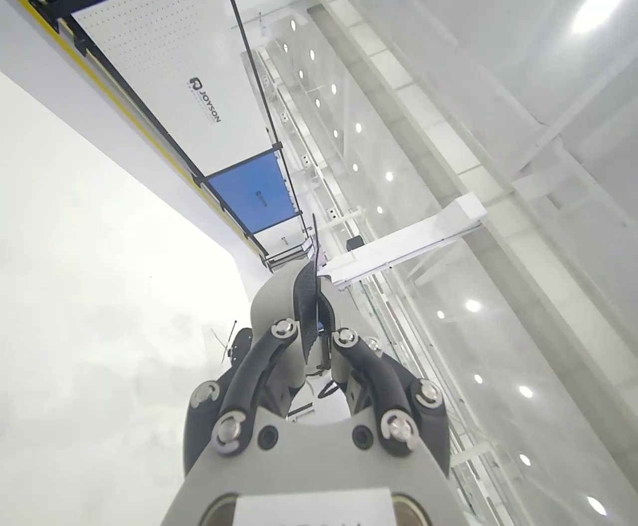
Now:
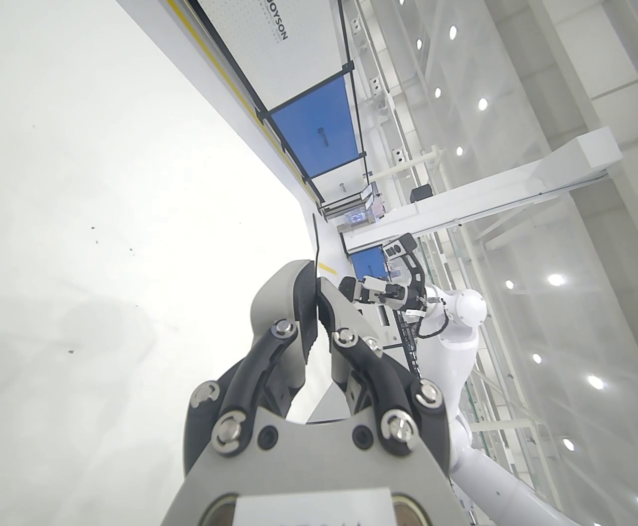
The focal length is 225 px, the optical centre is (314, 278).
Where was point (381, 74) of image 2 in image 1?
[309, 152]
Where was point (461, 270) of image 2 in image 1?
[400, 306]
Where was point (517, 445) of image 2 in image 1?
[485, 474]
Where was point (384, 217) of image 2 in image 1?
[327, 265]
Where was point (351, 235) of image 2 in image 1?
hidden
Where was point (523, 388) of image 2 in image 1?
[475, 412]
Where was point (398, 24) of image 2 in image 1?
[318, 115]
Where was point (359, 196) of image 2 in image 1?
[300, 248]
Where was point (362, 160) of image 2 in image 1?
[299, 217]
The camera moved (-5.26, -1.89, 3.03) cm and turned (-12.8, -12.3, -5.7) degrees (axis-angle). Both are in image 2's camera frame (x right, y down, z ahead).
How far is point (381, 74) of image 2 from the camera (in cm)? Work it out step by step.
In image 1: (309, 152)
Lens distortion: small
Without the rotation = (309, 152) rotated by (12.8, 12.3, 5.7) degrees = (380, 73)
Parallax in x = 380 - 381 = -1 px, too small to triangulate
Estimated depth ≈ 407.2 cm
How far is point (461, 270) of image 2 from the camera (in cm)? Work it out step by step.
In image 1: (400, 306)
Lens distortion: small
Without the rotation = (400, 306) rotated by (12.8, 12.3, 5.7) degrees = (459, 268)
Parallax in x = 459 - 461 = -2 px, too small to triangulate
Estimated depth ≈ 452.9 cm
